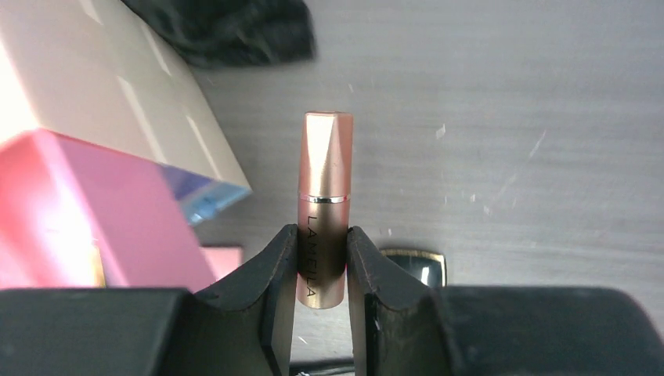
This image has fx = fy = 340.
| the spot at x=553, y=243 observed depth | 32 centimetres. |
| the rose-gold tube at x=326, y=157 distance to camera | 13 centimetres. |
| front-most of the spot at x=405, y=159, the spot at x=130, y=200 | The spot at x=130, y=200. |
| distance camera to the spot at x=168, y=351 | 3 centimetres. |
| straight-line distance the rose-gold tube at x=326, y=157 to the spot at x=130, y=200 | 9 centimetres. |
